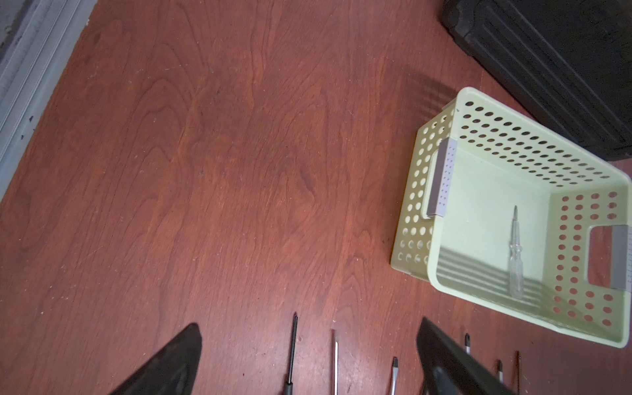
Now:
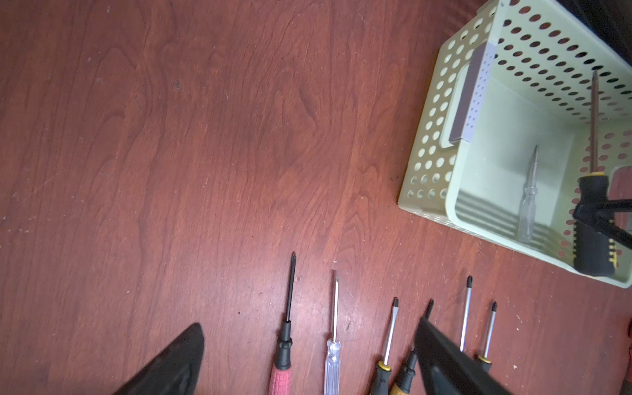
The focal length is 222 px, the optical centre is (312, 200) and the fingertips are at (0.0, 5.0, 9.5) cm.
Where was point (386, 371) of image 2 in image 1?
out of view
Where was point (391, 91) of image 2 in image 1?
[378, 167]
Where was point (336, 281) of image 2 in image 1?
[336, 341]
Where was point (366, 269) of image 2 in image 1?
[364, 328]
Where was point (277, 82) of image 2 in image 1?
[282, 165]
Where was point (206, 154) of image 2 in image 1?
[221, 226]
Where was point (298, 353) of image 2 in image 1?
out of view
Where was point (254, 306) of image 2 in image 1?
[258, 368]
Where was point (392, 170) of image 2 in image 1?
[383, 233]
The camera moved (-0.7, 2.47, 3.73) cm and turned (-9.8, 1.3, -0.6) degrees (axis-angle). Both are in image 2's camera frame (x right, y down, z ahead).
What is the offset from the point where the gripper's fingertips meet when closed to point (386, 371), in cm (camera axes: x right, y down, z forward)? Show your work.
Match in image 1: out of view, so can't triangulate
Estimated depth ≈ 26.1 cm
Right of the camera ≈ 8.8 cm
Down from the camera ≈ 18.9 cm
Offset = (right, down, depth) - fingertips = (8.8, 18.9, 26.1) - (0.0, 5.0, 9.5) = (8.8, 13.9, 16.6) cm
If I closed now, would that point be between the fingertips? no
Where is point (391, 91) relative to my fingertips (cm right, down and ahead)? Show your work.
Match in image 1: (378, 167)
Lens distortion: small, but non-square pixels can throw off triangulation
Estimated depth ≈ 25.6 cm
Right of the camera ≈ 9.2 cm
Down from the camera ≈ -11.8 cm
Offset = (right, down, depth) - fingertips = (9.2, -11.8, 25.6) - (0.0, 5.0, 9.5) = (9.2, -16.8, 16.1) cm
If I closed now, would that point be between the fingertips? no
